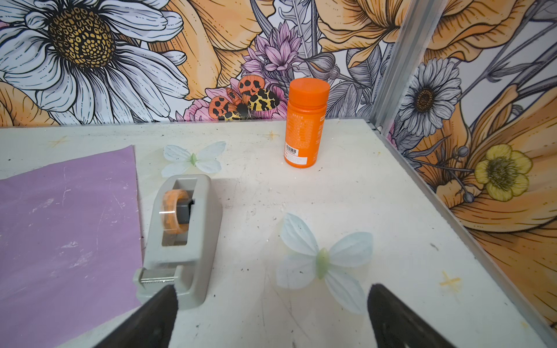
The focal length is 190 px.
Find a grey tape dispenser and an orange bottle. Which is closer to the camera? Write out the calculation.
Grey tape dispenser: pixel (181, 235), depth ~ 18.0 cm
Orange bottle: pixel (305, 123), depth ~ 25.5 cm
Comparison: 18.0 < 25.5
Closer to the camera: grey tape dispenser
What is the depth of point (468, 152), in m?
0.285
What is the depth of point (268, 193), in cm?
26.9
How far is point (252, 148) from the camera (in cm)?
34.0
